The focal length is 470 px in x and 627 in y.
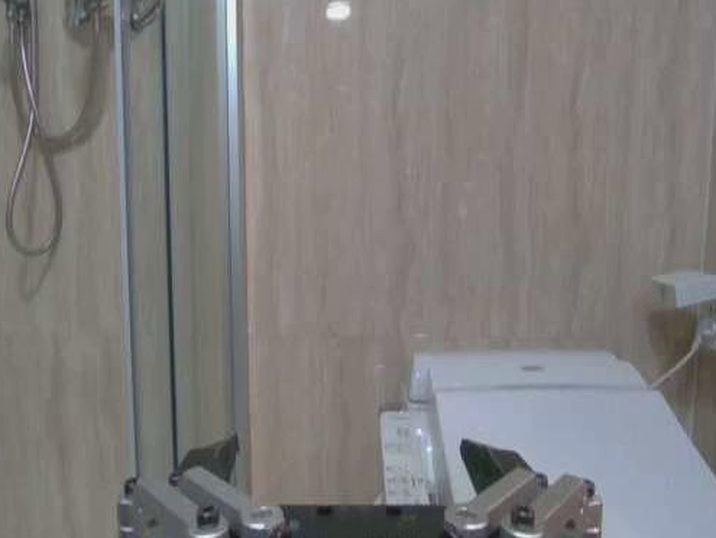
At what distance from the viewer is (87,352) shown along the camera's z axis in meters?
0.982

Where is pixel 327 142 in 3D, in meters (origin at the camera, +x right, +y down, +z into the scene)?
(-0.069, -0.197, 0.990)

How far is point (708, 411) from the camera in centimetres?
98.2

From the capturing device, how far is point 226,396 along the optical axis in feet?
3.038

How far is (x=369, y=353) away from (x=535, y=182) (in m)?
0.435

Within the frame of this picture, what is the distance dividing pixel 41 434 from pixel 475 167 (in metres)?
1.032

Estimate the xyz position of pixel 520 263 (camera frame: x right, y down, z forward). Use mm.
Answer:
(330, -5, 981)

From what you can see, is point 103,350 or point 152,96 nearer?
point 152,96

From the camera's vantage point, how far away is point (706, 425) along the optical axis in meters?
0.984

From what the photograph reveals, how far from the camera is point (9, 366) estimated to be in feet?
3.152

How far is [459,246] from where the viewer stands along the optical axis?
98.2cm

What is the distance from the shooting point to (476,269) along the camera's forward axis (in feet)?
3.215

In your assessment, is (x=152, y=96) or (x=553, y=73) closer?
(x=152, y=96)

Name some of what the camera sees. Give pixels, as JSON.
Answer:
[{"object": "lid", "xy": [605, 486]}]

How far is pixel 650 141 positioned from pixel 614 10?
0.704 feet

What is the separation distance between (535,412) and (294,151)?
1.989ft

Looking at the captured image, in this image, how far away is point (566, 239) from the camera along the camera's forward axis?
983mm
